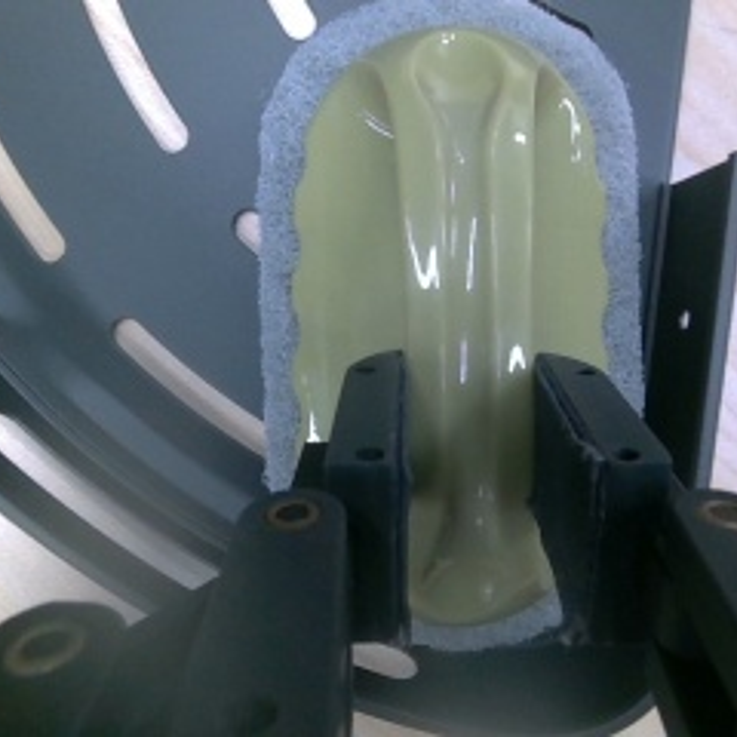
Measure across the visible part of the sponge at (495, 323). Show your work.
Actual span ≈ 7.7 cm
Opposite edges: (262, 329), (636, 320)
Apparent span = √((636 - 262)² + (329 - 320)²) = 374 px
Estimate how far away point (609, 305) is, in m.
0.13
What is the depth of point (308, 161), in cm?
11.8
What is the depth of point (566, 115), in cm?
11.3
